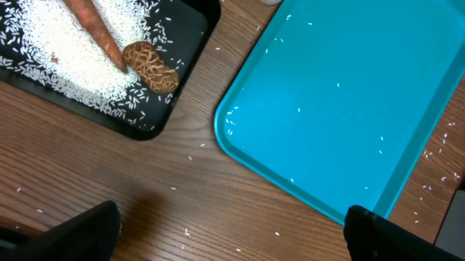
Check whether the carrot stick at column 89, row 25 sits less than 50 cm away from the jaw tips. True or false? true
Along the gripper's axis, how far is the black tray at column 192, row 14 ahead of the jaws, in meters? about 0.261 m
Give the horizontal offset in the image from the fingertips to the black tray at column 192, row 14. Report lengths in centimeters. left by 5.1 cm
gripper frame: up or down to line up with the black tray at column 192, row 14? up
